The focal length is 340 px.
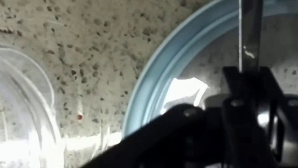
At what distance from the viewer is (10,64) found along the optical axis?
7.36 inches

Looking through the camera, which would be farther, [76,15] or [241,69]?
[76,15]

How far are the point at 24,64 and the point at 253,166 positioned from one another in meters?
0.140

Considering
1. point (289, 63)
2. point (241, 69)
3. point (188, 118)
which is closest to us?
point (188, 118)

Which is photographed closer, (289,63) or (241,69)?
(241,69)

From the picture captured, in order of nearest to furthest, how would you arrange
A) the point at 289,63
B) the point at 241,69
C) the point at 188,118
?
the point at 188,118 < the point at 241,69 < the point at 289,63

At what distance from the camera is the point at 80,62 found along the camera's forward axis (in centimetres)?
18.5

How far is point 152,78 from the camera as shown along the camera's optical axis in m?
0.182

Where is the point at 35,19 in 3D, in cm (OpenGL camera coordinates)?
(-5.8, 3.4, -18.0)

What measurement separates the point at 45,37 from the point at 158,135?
10.1cm

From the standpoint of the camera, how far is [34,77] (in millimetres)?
188

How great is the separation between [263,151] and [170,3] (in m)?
0.104

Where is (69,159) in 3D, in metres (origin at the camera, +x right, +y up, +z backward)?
(-0.045, -0.042, -0.201)

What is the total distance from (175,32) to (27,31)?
7.7 centimetres

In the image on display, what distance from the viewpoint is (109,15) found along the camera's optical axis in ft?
0.582

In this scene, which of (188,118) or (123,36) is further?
(123,36)

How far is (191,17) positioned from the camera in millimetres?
171

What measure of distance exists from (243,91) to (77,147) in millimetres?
104

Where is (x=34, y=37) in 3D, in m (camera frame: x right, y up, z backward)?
(-0.059, 0.024, -0.182)

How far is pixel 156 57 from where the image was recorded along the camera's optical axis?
0.585 feet

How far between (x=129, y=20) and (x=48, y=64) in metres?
0.049

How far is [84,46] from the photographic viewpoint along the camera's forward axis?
183 millimetres

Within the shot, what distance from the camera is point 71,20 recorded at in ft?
0.588
